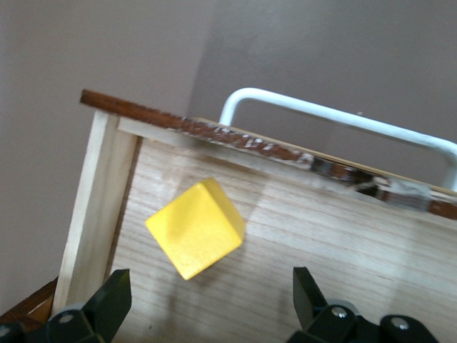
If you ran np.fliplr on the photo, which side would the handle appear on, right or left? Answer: left
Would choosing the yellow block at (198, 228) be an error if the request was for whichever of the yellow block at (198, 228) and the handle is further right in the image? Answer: yes
